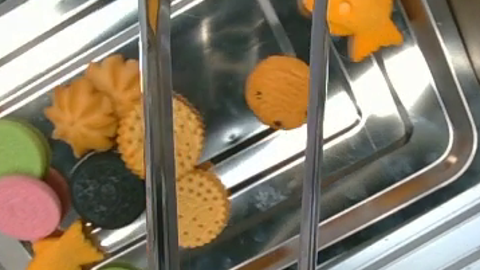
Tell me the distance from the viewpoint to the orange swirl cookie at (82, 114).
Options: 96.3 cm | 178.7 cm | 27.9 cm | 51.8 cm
27.9 cm
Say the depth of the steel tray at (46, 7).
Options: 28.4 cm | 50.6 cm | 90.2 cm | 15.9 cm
28.4 cm
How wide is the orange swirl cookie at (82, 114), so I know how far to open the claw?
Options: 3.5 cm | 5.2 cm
3.5 cm
